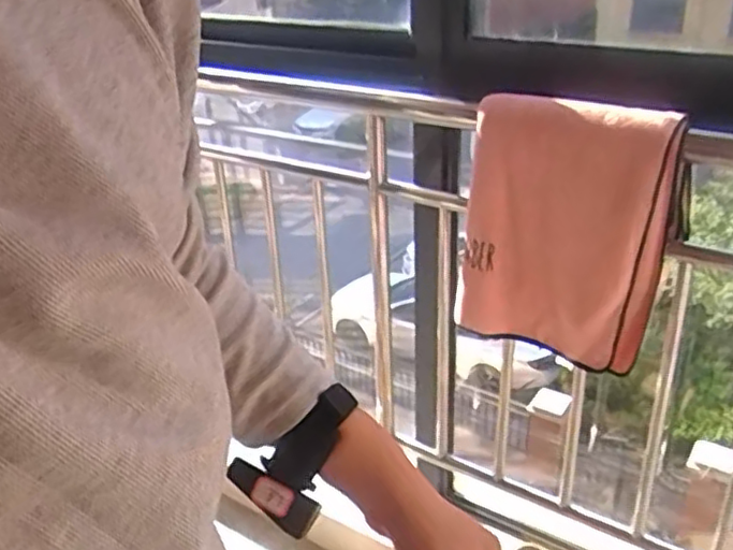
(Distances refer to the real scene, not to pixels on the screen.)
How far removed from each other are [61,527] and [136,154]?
0.386 ft

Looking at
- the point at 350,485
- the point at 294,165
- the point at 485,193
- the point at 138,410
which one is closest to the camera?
the point at 138,410

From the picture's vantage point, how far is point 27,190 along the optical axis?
202mm

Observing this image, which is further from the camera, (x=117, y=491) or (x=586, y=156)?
(x=586, y=156)

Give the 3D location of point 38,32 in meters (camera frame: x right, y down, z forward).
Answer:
(-0.095, -0.070, 0.208)

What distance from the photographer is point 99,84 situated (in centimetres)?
22.7

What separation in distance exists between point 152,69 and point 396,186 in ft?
3.665

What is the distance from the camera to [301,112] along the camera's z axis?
141.3 cm

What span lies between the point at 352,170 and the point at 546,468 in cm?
104.8

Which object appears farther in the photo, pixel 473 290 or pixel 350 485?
pixel 473 290

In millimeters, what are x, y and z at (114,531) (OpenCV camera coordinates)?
(-78, 79, 219)

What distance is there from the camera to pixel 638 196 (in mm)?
997

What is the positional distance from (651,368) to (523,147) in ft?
2.390

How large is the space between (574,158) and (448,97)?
25.9 cm

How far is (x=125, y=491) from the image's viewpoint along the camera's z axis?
218 mm

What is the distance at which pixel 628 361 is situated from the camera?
3.663 ft

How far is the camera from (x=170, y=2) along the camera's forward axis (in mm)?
271

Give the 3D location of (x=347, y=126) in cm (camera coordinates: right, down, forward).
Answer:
(-3.6, -27.9, 134.0)

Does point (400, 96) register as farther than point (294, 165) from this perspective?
No

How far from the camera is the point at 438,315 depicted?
1425mm

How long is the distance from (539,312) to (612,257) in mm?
180

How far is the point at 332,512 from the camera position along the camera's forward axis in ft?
5.636

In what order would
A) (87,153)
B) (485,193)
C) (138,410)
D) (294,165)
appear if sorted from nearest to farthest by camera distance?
(87,153), (138,410), (485,193), (294,165)
